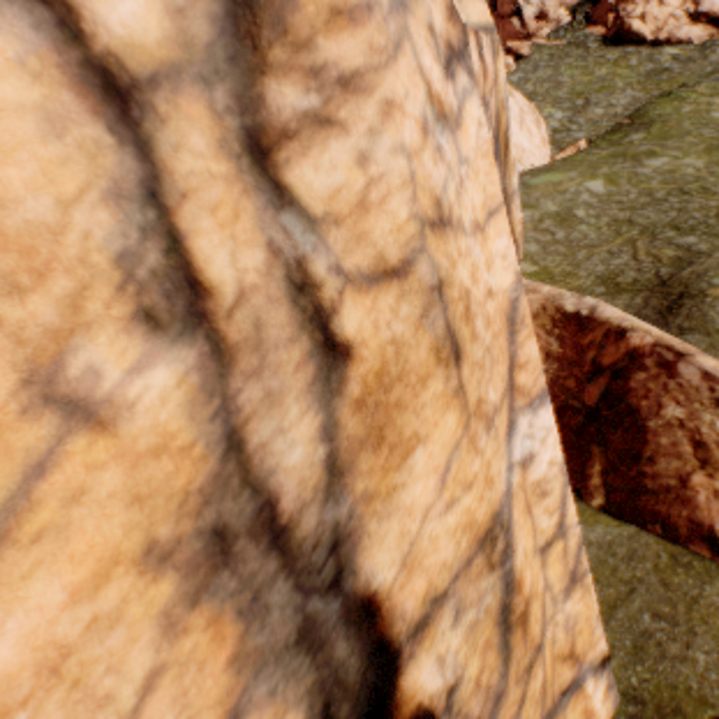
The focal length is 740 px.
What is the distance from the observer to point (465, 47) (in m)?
6.31

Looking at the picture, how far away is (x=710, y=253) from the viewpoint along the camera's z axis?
1906cm

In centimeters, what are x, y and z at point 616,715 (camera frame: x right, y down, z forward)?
(339, 458, 991)

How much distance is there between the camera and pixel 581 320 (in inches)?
656

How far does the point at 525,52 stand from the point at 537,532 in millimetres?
68376

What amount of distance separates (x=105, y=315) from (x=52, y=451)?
597 millimetres

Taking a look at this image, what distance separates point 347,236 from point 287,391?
113 centimetres

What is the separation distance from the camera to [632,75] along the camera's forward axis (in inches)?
2285

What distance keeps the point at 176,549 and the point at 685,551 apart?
10272mm

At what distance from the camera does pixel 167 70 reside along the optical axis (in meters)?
3.68

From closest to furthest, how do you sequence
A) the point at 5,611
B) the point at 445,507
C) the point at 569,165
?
1. the point at 5,611
2. the point at 445,507
3. the point at 569,165

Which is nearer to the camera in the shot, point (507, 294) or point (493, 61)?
point (507, 294)

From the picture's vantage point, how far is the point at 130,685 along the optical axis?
151 inches

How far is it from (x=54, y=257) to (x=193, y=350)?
2.72 ft

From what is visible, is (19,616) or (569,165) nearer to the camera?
(19,616)

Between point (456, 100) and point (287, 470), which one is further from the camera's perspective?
point (456, 100)

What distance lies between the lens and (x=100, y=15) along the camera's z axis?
3381 millimetres

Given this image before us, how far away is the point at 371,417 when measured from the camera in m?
5.03

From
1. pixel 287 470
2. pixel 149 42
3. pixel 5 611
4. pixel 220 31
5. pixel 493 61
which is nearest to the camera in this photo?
pixel 5 611

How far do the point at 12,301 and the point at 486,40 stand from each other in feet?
19.9

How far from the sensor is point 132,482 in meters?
3.63

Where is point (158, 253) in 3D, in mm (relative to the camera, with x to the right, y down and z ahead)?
(-932, -521, 3577)

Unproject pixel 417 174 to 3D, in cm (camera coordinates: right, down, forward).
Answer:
(43, -135, 522)
